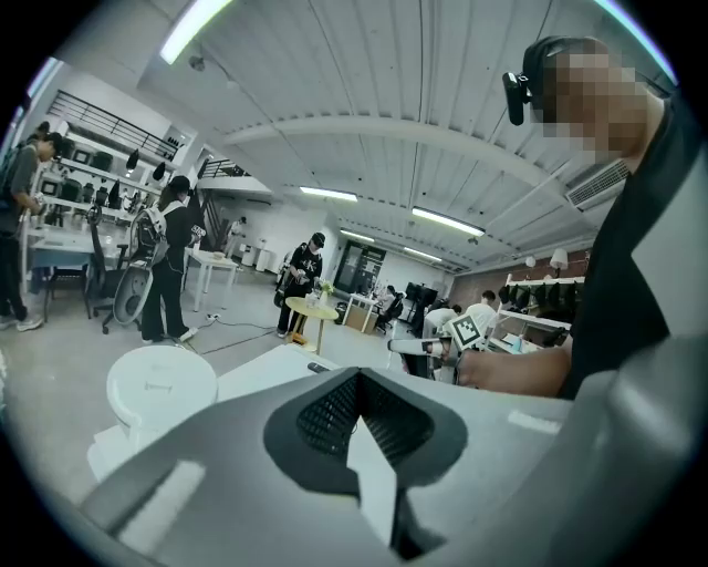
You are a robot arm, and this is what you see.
Tell me the distance from the viewpoint to the spot at <293, 274>. Measure in metres.
Answer: approx. 2.0 m
Which is closest to the camera between the spot at <510, 258> and the spot at <238, 380>?
Answer: the spot at <238, 380>
What's the distance between the spot at <510, 258> and the spot at <410, 232> (metres)?
Answer: approx. 2.5 m
What is the depth value of the spot at <232, 315> (metres)?
Answer: approx. 2.2 m
What's the range from the camera to the spot at <410, 232> (metres)?
Answer: approx. 4.3 m
Give me the depth of the spot at <291, 184>. Measure in metres.
Answer: approx. 3.7 m
How far does the camera sit from the spot at <444, 151> (metres)?
Answer: approx. 1.5 m
